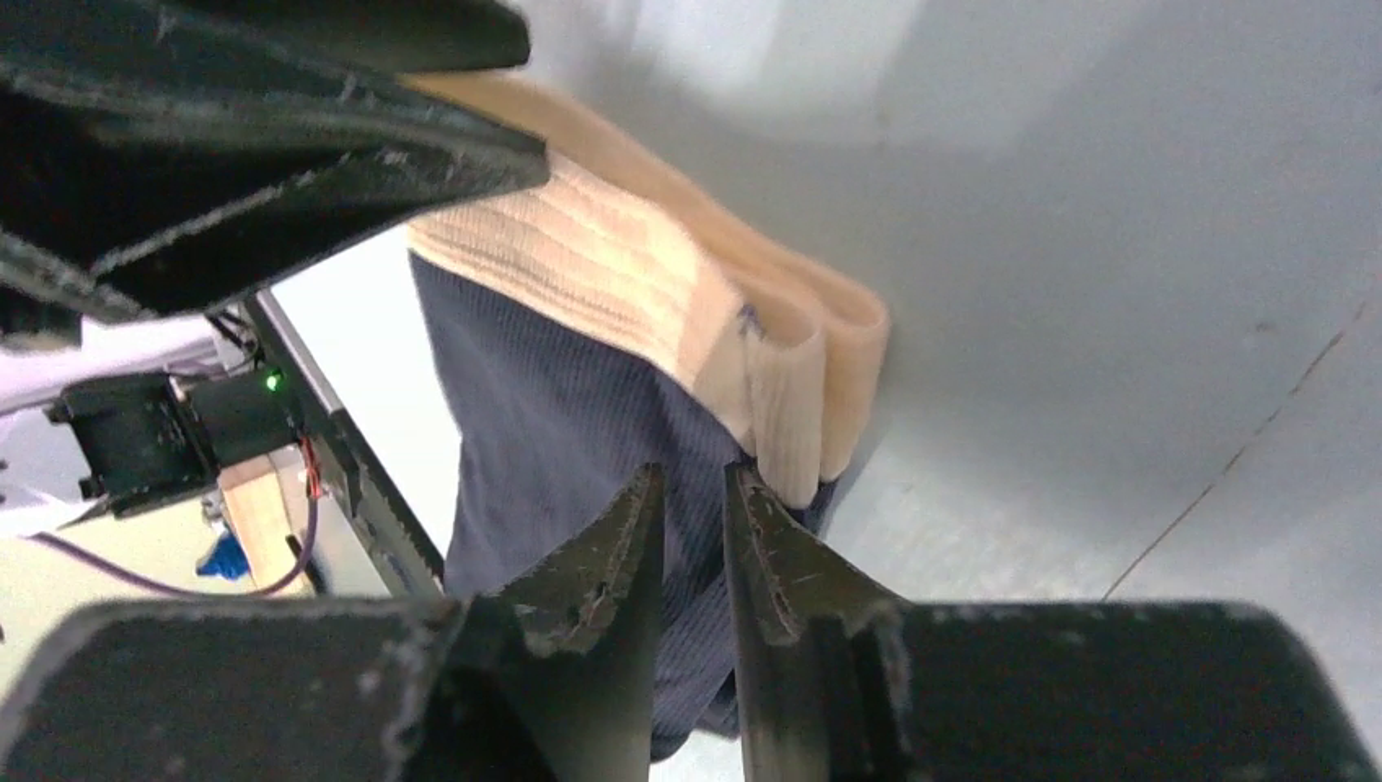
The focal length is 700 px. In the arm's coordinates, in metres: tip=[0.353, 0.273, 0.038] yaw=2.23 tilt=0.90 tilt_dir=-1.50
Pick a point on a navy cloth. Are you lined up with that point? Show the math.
Navy cloth: at (572, 414)
Spot straight below the gripper: (759, 442)
Error right in the picture ≈ -0.044 m
Error up in the picture ≈ -0.001 m
Picture right, in the arm's axes = (cos(yaw), sin(yaw)) = (cos(2.23), sin(2.23)) = (-0.612, 0.790)
Picture up, in the arm's axes = (-sin(yaw), cos(yaw)) = (-0.790, -0.612)
Move = error right · picture right + error up · picture up = -0.044 · (-0.612, 0.790) + (-0.001) · (-0.790, -0.612) = (0.028, -0.034) m
Goal = tip + move = (0.353, 0.273) + (0.028, -0.034) = (0.381, 0.239) m
Distance to move = √(0.028² + (-0.034)²) = 0.044 m
Lined up (within 0.02 m)? 0.044 ≥ 0.02, so no
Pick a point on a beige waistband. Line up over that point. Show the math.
Beige waistband: at (611, 248)
Spot straight below the gripper: (759, 442)
Error right in the picture ≈ -0.027 m
Error up in the picture ≈ 0.044 m
Picture right, in the arm's axes = (cos(yaw), sin(yaw)) = (cos(2.23), sin(2.23)) = (-0.612, 0.790)
Picture up, in the arm's axes = (-sin(yaw), cos(yaw)) = (-0.790, -0.612)
Move = error right · picture right + error up · picture up = -0.027 · (-0.612, 0.790) + 0.044 · (-0.790, -0.612) = (-0.018, -0.048) m
Goal = tip + move = (0.353, 0.273) + (-0.018, -0.048) = (0.335, 0.225) m
Distance to move = √((-0.018)² + (-0.048)²) = 0.051 m
Already lined up (within 0.02 m)? 0.051 ≥ 0.02, so no
